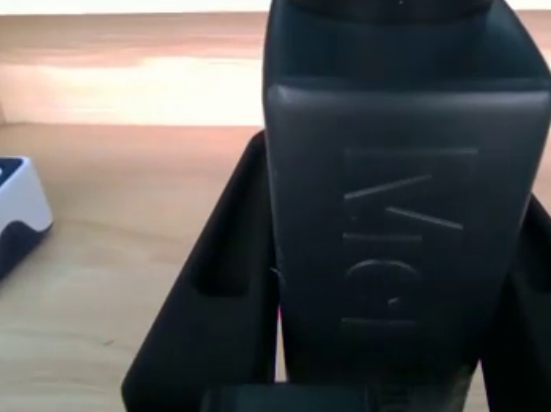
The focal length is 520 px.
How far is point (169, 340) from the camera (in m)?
0.070
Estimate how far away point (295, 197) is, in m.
0.068
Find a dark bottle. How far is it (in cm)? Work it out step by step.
Location: (413, 95)
Endpoints: (268, 147), (542, 147)
Apparent size = 542 - 268 = 274 px
Actual size: about 3.4 cm
Depth = focal length * actual size / apparent size = 520 * 3.4 / 274 = 6.5 cm
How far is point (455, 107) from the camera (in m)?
0.060
